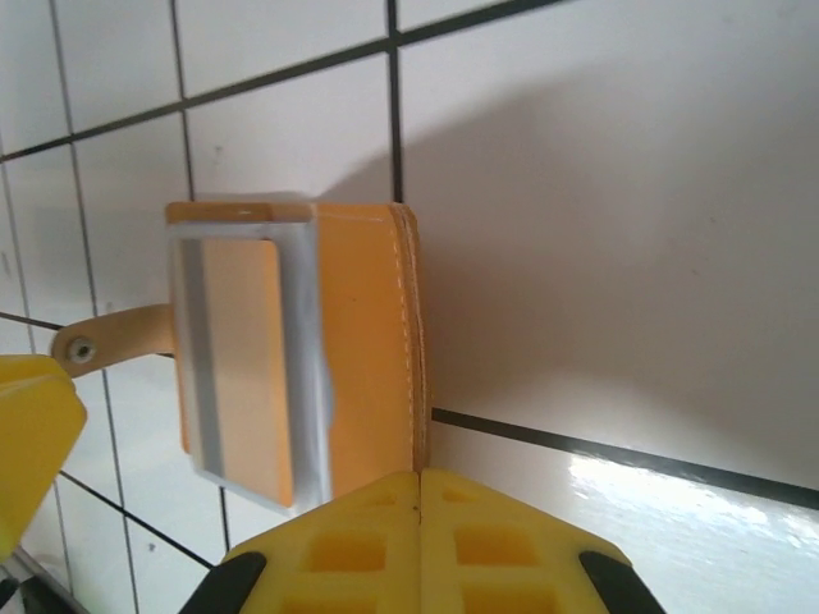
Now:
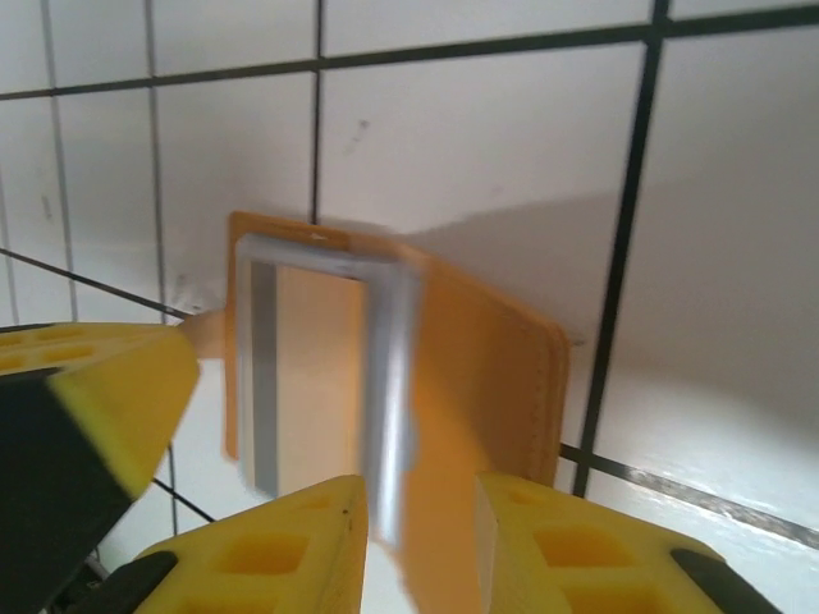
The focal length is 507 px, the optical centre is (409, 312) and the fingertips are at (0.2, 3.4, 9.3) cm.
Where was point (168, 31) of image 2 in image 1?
[78, 91]
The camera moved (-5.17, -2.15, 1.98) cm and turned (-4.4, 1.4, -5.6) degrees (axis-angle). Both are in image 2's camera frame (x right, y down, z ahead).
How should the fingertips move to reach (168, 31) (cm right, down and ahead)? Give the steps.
In image 1: (78, 91)
Lens distortion: small
Corrected for the turn = (78, 91) rotated by (4.4, -1.4, 5.6) degrees = (73, 5)
Disparity in x = 73 - 168 = -95 px
Pixels from centre = 73 - 409 = -336 px
Depth = (focal length * move right - pixels from centre * move ahead) / disparity = (507 * (-5.17) - (-336) * 1.98) / (-95) = (-2621.19 - (-665.28)) / (-95) = -1955.91 / (-95) = 20.6 cm
Right of the camera: about -9.9 cm
Down from the camera: about -11.6 cm
From the fingertips = (right, down, depth) - fingertips = (-9.9, -11.6, 20.6) - (0.2, 3.4, 9.3) = (-10.1, -15.0, 11.3) cm
Between the fingers? no
